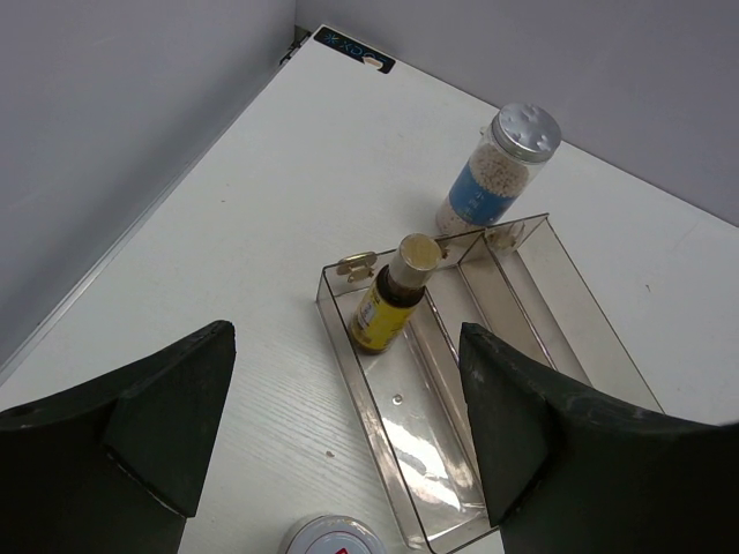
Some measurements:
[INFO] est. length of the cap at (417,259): 37 mm
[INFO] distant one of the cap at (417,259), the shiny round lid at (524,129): the shiny round lid
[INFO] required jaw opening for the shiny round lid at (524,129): 55 mm
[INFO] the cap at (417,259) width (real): 26 mm
